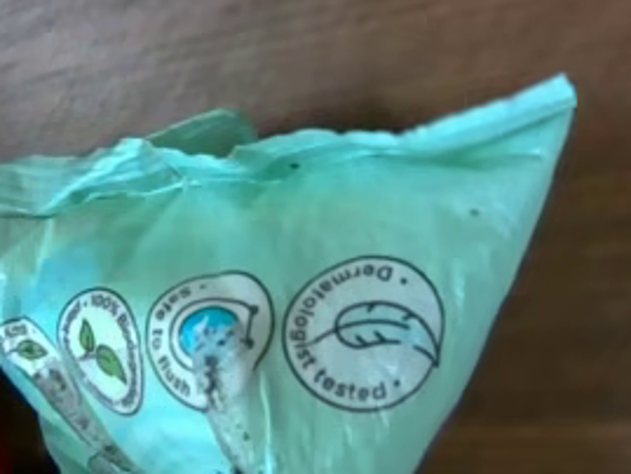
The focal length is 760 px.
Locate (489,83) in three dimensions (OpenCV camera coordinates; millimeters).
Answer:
(21, -19, 97)

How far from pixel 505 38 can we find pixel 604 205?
0.02 meters

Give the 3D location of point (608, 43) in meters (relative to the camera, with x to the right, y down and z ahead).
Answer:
(0.034, -0.022, 0.092)

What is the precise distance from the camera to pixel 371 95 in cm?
10.2

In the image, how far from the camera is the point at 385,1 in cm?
9.9

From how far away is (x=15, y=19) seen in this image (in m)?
0.12

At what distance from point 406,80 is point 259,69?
0.80 inches

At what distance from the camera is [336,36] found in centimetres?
10.2

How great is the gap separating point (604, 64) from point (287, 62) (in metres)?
0.04

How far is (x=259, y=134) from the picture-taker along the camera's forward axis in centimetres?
10.8

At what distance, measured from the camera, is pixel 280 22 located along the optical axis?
0.340ft

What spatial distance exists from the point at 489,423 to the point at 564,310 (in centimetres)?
2.0

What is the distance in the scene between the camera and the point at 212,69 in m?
0.11

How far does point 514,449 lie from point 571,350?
17 millimetres

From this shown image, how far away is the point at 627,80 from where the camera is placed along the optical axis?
0.09 m

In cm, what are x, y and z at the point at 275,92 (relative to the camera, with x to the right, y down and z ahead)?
(-0.6, -1.9, 10.6)

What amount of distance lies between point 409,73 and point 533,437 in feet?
0.17

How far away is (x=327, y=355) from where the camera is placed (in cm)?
7.9
